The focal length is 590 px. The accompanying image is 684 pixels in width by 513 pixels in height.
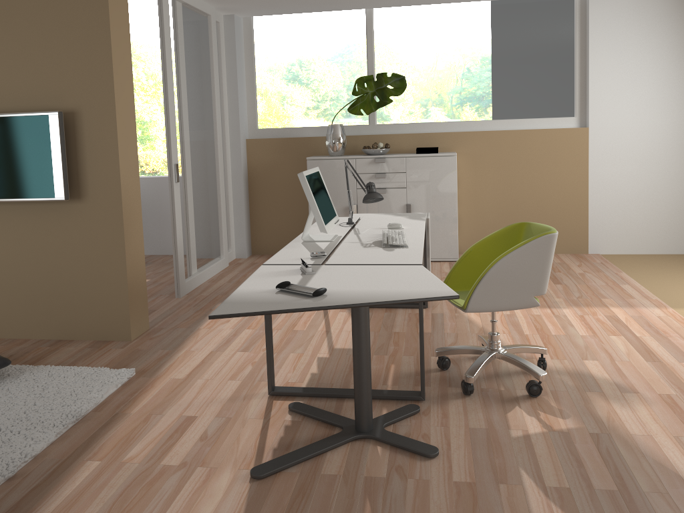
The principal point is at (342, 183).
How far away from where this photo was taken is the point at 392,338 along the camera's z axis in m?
3.80

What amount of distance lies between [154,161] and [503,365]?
11.4 metres

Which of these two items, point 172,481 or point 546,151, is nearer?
point 172,481

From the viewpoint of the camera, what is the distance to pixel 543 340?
3688 mm

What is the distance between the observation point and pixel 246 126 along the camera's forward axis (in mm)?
6564

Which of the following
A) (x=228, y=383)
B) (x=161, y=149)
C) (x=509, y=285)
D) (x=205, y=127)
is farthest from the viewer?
(x=161, y=149)

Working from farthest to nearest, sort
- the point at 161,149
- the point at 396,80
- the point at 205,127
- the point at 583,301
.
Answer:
1. the point at 161,149
2. the point at 396,80
3. the point at 205,127
4. the point at 583,301

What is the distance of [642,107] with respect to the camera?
5869 millimetres

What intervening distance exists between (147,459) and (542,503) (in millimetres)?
1581

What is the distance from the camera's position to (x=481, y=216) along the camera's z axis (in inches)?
245

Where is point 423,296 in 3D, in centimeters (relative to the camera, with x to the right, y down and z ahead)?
(32, 44, 230)

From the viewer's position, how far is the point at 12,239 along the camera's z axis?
157 inches

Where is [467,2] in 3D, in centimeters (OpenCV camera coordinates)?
(131, -190, 614)

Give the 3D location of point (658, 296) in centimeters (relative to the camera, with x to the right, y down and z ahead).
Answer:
(244, 87, 454)

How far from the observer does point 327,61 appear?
6.42 meters

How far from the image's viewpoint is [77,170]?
388 centimetres

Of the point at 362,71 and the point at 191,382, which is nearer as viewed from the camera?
the point at 191,382

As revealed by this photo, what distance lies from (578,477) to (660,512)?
29 cm

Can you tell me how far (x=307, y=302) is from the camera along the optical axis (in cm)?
227

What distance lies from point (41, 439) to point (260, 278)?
1203 mm

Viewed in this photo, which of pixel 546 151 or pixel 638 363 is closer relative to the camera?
pixel 638 363

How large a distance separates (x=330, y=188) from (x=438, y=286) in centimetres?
366

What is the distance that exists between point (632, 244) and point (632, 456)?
13.4ft
